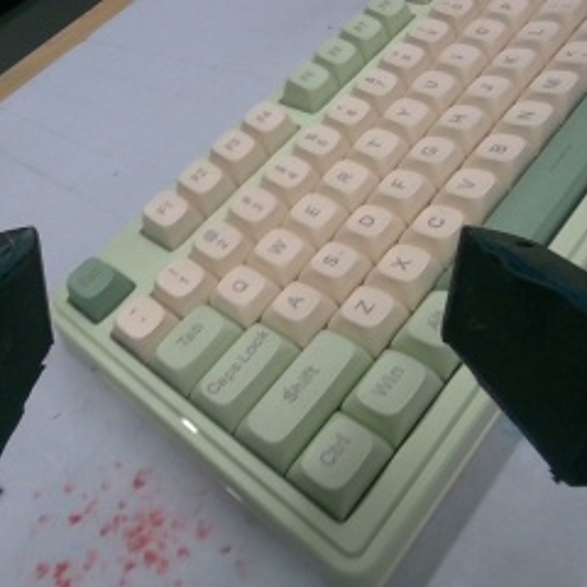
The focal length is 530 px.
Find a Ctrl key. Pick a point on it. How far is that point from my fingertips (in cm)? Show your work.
Where the fingertips would meet: pixel (244, 271), depth ~ 10.8 cm
Ctrl key: pixel (336, 468), depth ~ 13.0 cm
Forward = object depth - fingertip depth = 13.0 - 10.8 = 2.2 cm
Right of the fingertips ~ 2.3 cm
Down from the fingertips ~ 4.7 cm
Total distance = sqrt(forward**2 + right**2 + down**2) = sqrt(2.2**2 + 2.3**2 + 4.7**2) = 5.7 cm
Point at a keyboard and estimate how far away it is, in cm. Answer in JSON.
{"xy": [500, 113], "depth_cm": 19.0}
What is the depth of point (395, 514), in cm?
12.8
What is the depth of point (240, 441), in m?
0.147
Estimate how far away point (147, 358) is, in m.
0.170
